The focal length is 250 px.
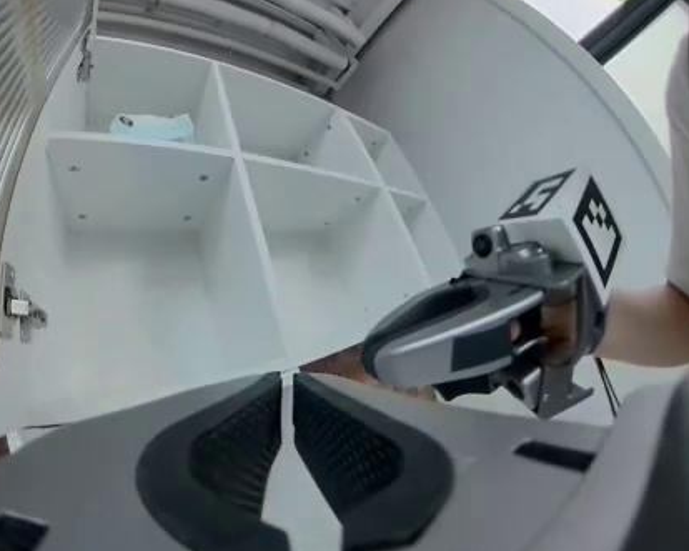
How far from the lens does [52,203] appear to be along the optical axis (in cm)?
18.3

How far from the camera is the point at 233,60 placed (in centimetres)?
93.5

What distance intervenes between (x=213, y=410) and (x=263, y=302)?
255mm

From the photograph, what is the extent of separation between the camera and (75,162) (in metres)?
0.192

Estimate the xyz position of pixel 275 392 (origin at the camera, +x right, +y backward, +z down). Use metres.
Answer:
(-0.027, -0.100, 0.050)

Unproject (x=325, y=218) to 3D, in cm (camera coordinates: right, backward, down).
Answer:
(-5.1, -69.7, -15.9)

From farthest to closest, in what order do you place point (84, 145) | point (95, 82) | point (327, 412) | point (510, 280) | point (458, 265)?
point (458, 265), point (95, 82), point (84, 145), point (510, 280), point (327, 412)

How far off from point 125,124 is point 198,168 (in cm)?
13.5

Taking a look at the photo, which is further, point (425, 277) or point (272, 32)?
point (272, 32)

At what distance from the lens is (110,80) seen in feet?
0.967

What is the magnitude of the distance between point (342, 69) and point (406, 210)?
95.9 cm

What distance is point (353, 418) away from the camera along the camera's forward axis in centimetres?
7.5

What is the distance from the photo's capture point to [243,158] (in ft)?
1.160

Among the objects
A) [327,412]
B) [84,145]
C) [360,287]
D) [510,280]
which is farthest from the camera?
[360,287]

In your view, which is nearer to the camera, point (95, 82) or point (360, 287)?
point (95, 82)

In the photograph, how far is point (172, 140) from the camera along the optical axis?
276 mm

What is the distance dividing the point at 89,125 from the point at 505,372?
0.866m

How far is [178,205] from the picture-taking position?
38.5 centimetres

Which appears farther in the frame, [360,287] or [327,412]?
[360,287]

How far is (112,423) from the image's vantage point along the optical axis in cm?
4.4

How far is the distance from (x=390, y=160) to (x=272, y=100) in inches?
20.27

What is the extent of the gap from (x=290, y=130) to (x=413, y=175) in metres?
0.466

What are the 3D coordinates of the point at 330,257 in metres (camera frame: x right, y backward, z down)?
(-0.042, -0.765, -0.055)
